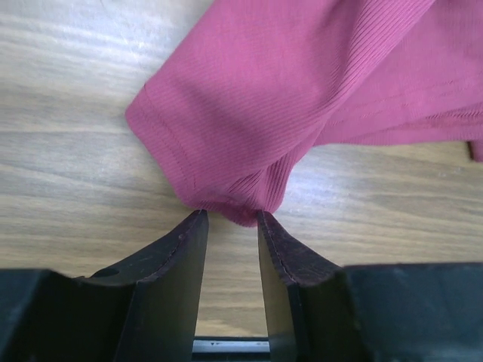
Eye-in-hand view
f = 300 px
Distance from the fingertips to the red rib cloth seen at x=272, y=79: 69mm.
